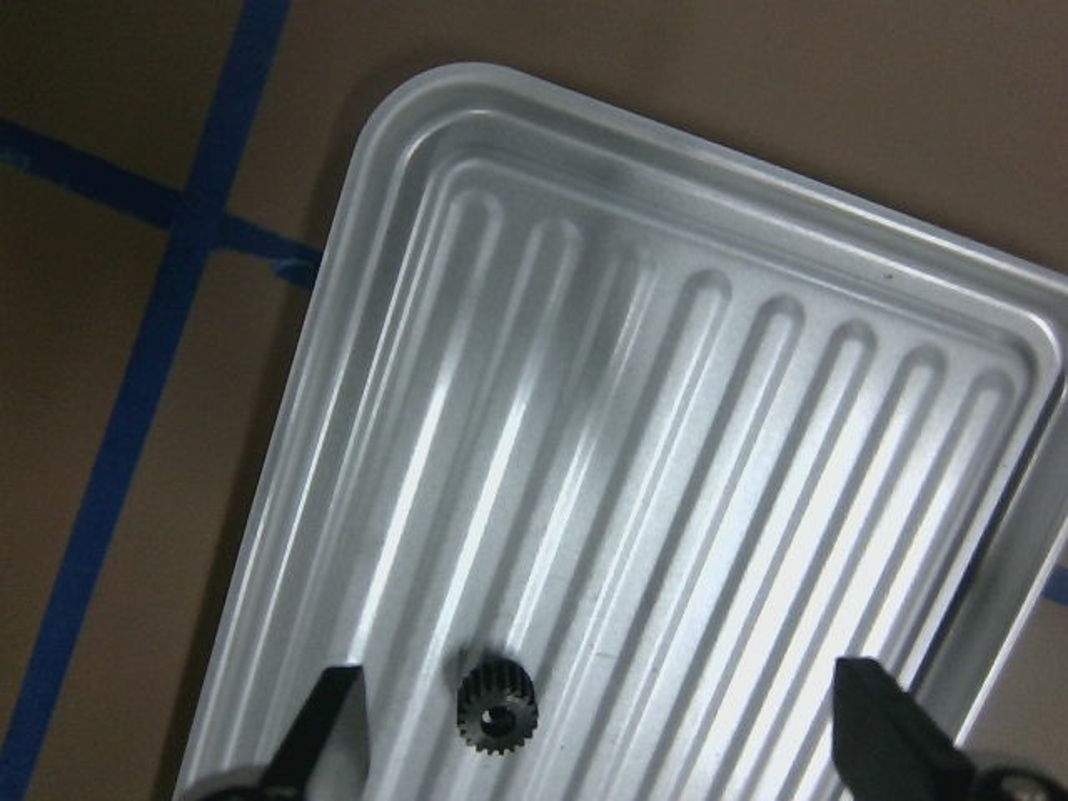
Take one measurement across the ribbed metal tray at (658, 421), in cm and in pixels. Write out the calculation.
Actual span ≈ 20.3 cm
Edges: (281, 415), (1019, 625)
Apparent span = √((1019 − 281)² + (625 − 415)²) = 767 px
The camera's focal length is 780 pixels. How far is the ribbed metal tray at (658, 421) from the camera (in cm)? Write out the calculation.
Distance = focal length × actual span / apparent span = 780 × 20.3 / 767 = 20.6 cm
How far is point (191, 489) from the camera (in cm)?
19.9
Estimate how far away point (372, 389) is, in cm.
19.5
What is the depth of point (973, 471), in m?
0.208
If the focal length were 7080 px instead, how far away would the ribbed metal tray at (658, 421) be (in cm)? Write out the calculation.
Distance = focal length × actual span / apparent span = 7080 × 20.3 / 767 = 187.4 cm
